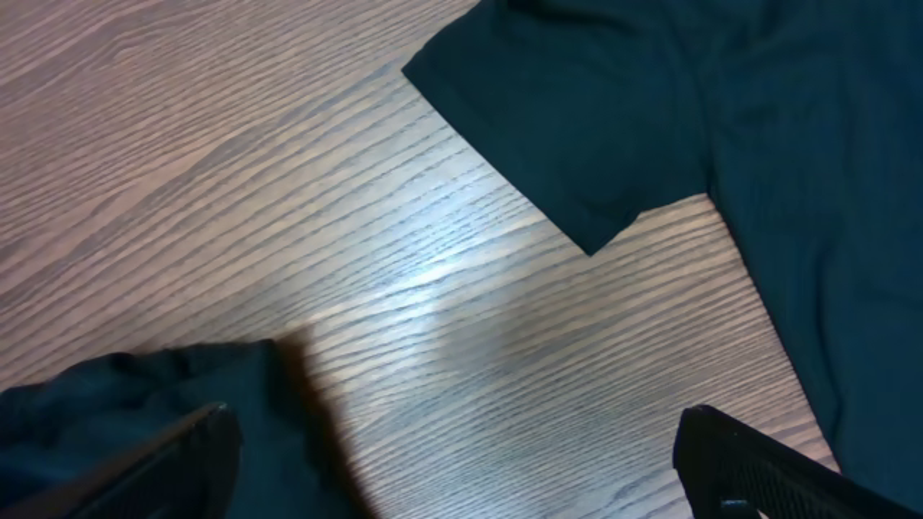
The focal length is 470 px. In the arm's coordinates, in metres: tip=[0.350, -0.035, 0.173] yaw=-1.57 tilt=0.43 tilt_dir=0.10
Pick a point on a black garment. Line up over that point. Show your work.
Black garment: at (636, 103)
Going straight down, the gripper lands at: (473, 316)
Gap right in the image ≈ 0.094 m
Gap up in the image ≈ 0.124 m
Image right, in the arm's axes = (cos(yaw), sin(yaw)) = (cos(-1.57), sin(-1.57)) = (0.001, -1.000)
Image up, in the arm's axes = (-sin(yaw), cos(yaw)) = (1.000, 0.001)
Move = gap right * image right + gap up * image up = 0.094 * (0.001, -1.000) + 0.124 * (1.000, 0.001) = (0.124, -0.094) m
Target = tip + move = (0.350, -0.035) + (0.124, -0.094) = (0.474, -0.129) m
Length of the move = sqrt(0.124^2 + (-0.094)^2) = 0.156 m
Lined up already (within 0.02 m)? 0.156 >= 0.02, so no
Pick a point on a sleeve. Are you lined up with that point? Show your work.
Sleeve: at (553, 77)
Going straight down, the gripper lands at: (473, 316)
Gap right in the image ≈ 0.046 m
Gap up in the image ≈ 0.140 m
Image right, in the arm's axes = (cos(yaw), sin(yaw)) = (cos(-1.57), sin(-1.57)) = (0.001, -1.000)
Image up, in the arm's axes = (-sin(yaw), cos(yaw)) = (1.000, 0.001)
Move = gap right * image right + gap up * image up = 0.046 * (0.001, -1.000) + 0.140 * (1.000, 0.001) = (0.140, -0.046) m
Target = tip + move = (0.350, -0.035) + (0.140, -0.046) = (0.490, -0.081) m
Length of the move = sqrt(0.140^2 + (-0.046)^2) = 0.147 m
Lined up (within 0.02 m)? 0.147 >= 0.02, so no
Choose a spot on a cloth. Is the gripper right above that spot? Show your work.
Cloth: at (81, 417)
Going straight down, the gripper lands at: (473, 316)
Gap right in the image ≈ -0.239 m
Gap up in the image ≈ -0.064 m
Image right, in the arm's axes = (cos(yaw), sin(yaw)) = (cos(-1.57), sin(-1.57)) = (0.001, -1.000)
Image up, in the arm's axes = (-sin(yaw), cos(yaw)) = (1.000, 0.001)
Move = gap right * image right + gap up * image up = -0.239 * (0.001, -1.000) + (-0.064) * (1.000, 0.001) = (-0.064, 0.239) m
Target = tip + move = (0.350, -0.035) + (-0.064, 0.239) = (0.286, 0.204) m
Length of the move = sqrt((-0.064)^2 + 0.239^2) = 0.247 m
Lined up (within 0.02 m)? 0.247 >= 0.02, so no
